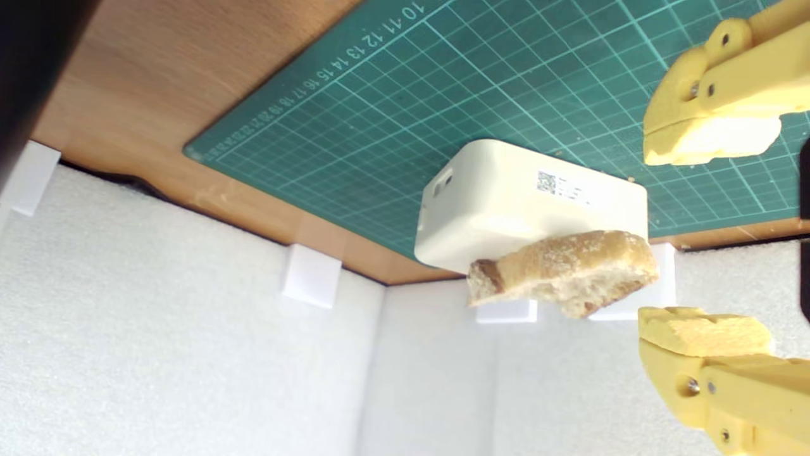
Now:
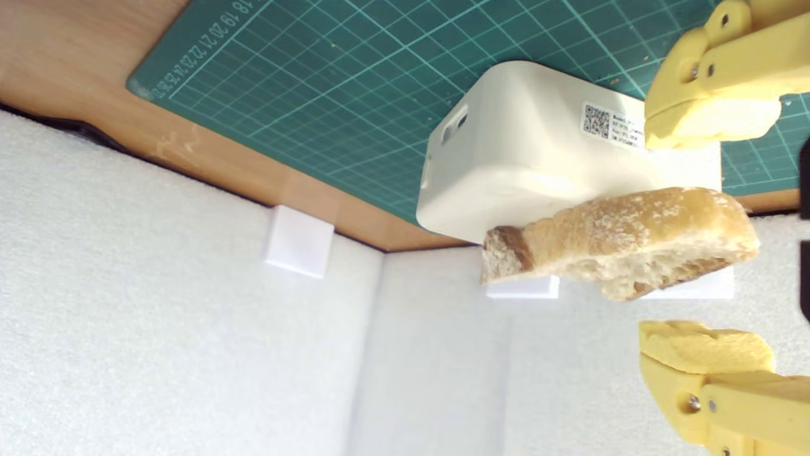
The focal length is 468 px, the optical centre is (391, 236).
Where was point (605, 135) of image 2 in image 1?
[553, 192]
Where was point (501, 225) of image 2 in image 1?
[480, 259]
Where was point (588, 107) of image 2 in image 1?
[540, 172]
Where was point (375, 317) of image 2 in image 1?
[378, 344]
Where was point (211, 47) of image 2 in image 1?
[258, 127]
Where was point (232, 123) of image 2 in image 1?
[265, 178]
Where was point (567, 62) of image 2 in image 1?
[523, 140]
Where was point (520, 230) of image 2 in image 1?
[495, 262]
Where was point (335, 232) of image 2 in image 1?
[343, 267]
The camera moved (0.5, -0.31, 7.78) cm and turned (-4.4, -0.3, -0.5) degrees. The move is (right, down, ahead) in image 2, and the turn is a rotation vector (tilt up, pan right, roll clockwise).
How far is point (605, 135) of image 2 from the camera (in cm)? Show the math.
In image 1: (553, 192)
Lens distortion: small
With the camera's turn undone = (553, 192) rotated by (4.4, 0.3, 0.5) degrees = (558, 157)
Shift in x = 558 - 605 = -47 px
Pixels from centre = 558 - 391 = 167 px
Depth = (focal length * move right - pixels from centre * move ahead) / shift = (468 * 0.5 - 167 * 7.78) / (-47) = (234 - 1299.26) / (-47) = -1065.26 / (-47) = 22.7 cm
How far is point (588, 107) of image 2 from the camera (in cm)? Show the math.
In image 1: (540, 172)
Lens distortion: small
With the camera's turn undone = (540, 172) rotated by (4.4, 0.3, 0.5) degrees = (545, 136)
Shift in x = 545 - 588 = -43 px
Pixels from centre = 545 - 391 = 154 px
Depth = (focal length * move right - pixels from centre * move ahead) / shift = (468 * 0.5 - 154 * 7.78) / (-43) = (234 - 1198.12) / (-43) = -964.12 / (-43) = 22.4 cm
